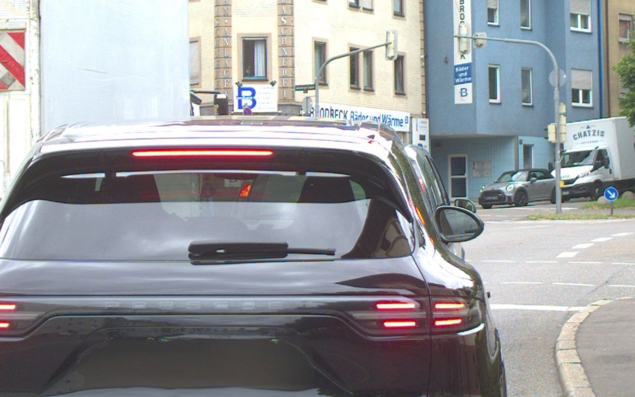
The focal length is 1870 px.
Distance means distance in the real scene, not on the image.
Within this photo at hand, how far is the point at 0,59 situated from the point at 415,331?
7701 mm

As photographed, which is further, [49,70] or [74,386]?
[49,70]

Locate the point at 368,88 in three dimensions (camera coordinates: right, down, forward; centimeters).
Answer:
(198, -427, 7330)

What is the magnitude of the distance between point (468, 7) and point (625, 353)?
2596 inches

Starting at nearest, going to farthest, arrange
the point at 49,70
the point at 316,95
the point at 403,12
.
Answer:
the point at 49,70 → the point at 316,95 → the point at 403,12

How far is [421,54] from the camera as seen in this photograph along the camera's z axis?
254ft

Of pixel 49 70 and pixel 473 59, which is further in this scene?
pixel 473 59

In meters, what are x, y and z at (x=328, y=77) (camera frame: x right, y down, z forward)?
(0.40, -4.50, 70.48)

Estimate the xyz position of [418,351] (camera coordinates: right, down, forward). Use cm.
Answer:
(30, 45, 560)

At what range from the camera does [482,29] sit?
63.7 metres

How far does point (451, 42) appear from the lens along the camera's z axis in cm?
7888

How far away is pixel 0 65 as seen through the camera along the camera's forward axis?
1274 centimetres

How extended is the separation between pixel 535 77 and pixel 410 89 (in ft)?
22.4

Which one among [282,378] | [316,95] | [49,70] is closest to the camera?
[282,378]

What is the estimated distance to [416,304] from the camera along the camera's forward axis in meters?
5.72

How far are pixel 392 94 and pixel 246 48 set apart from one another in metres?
8.48

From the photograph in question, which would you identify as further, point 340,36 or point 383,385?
point 340,36

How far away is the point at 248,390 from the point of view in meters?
5.59

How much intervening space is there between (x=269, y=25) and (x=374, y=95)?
6626 millimetres

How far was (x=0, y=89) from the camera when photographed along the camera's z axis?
13125 mm

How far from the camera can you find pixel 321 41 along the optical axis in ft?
230

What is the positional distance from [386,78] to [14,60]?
6223 cm

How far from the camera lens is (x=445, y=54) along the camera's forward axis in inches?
3108
